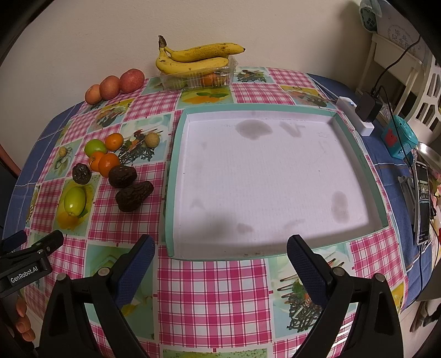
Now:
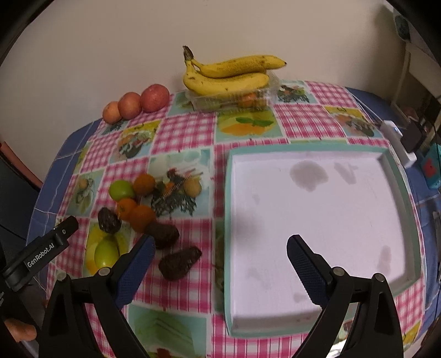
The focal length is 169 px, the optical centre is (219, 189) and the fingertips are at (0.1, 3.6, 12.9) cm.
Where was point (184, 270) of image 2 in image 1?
[136, 199]
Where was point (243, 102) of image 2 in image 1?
[202, 79]
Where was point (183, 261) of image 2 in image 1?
[136, 192]
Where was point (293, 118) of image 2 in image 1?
[246, 92]
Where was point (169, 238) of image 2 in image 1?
[127, 176]
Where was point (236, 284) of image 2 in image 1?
[181, 213]
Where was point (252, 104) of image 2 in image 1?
[212, 82]
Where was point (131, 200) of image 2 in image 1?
[101, 152]
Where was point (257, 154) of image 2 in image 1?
[207, 113]
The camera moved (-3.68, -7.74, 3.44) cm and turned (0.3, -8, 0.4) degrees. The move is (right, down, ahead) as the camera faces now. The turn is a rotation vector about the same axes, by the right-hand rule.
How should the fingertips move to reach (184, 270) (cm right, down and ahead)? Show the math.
In image 1: (136, 199)
Lens distortion: too large to triangulate
Estimated depth: about 17.2 cm
Right of the camera: about -4.0 cm
Down from the camera: about 9.1 cm
From the fingertips = (right, down, depth) - fingertips = (-4.0, 9.1, 17.2) - (0.1, 3.6, 12.9) = (-4.1, 5.5, 4.3) cm
Between the fingers? no
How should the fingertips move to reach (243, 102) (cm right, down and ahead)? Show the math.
In image 1: (202, 79)
Lens distortion: too large to triangulate
Estimated depth: about 29.0 cm
Right of the camera: about 4.5 cm
Down from the camera: about -16.4 cm
From the fingertips = (right, down, depth) - fingertips = (4.5, -16.4, 29.0) - (0.1, 3.6, 12.9) = (4.4, -20.0, 16.1) cm
Between the fingers? no
